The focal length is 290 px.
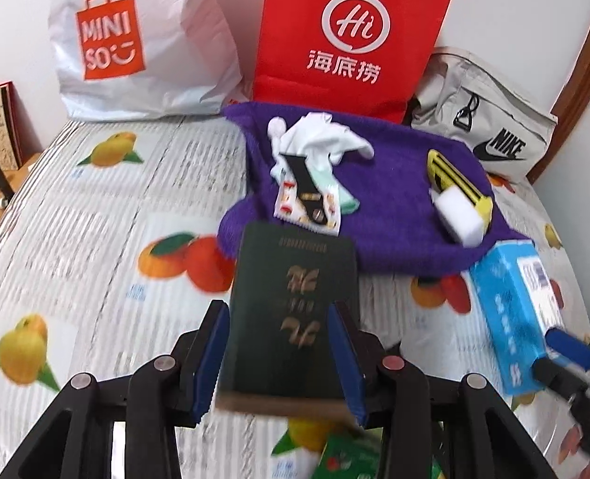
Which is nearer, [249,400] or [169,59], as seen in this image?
[249,400]

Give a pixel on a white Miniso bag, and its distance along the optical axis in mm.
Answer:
[133,26], 189 mm

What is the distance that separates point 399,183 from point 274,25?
250 millimetres

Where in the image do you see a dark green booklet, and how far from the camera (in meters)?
[293, 308], 0.157 meters

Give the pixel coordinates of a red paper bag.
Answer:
(349,17)

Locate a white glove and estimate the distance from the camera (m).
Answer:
(321,139), 0.297 m

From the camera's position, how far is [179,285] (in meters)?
0.211

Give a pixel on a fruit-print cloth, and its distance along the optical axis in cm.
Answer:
(187,194), 26.2 cm

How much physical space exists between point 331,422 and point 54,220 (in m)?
0.303

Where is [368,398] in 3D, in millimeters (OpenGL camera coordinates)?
(21, -44, -69)

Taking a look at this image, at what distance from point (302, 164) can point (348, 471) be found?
0.280 metres

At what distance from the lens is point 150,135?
0.300m

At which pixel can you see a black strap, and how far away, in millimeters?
(307,186), 273 millimeters

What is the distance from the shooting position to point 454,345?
23.2cm

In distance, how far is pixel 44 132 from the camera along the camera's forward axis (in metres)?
0.438

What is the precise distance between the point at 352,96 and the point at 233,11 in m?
0.223

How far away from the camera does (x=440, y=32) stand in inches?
14.26

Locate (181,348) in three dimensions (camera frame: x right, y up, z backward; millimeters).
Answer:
(-36, -36, -84)

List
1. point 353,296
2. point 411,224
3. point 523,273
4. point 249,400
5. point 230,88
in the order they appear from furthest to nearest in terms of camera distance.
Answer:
point 230,88, point 411,224, point 523,273, point 353,296, point 249,400

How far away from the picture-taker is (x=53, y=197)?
22.3 cm

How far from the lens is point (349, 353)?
0.086m

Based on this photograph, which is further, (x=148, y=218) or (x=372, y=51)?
(x=372, y=51)

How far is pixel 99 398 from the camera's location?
0.060 meters
